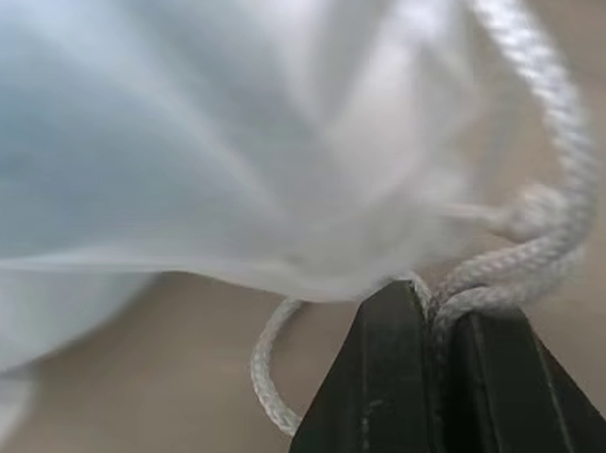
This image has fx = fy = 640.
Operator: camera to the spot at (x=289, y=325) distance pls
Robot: The depth is 10.2 cm.
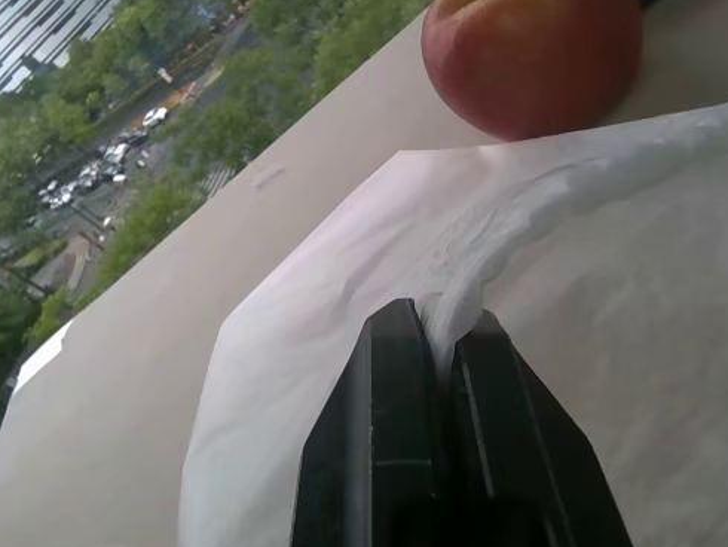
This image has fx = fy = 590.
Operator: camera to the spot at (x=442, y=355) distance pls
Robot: The depth is 7.5 cm.
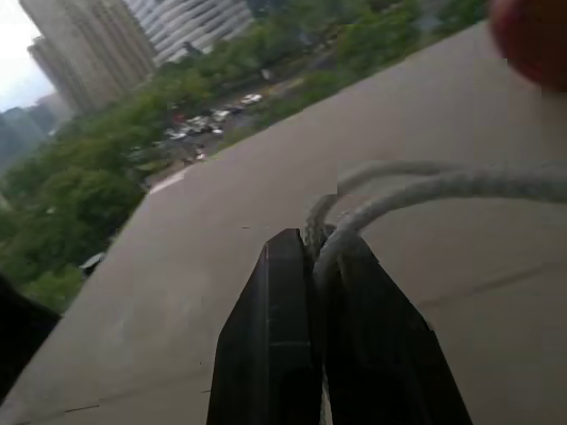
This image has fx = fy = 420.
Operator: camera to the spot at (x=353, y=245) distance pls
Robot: The depth is 8.0 cm.
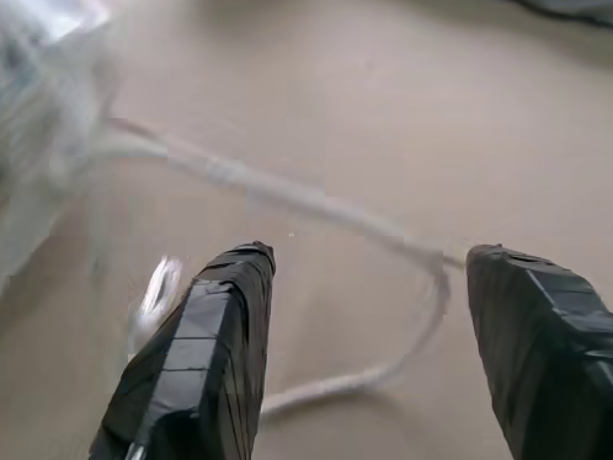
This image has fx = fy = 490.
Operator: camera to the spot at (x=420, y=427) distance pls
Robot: The depth is 10.7 cm.
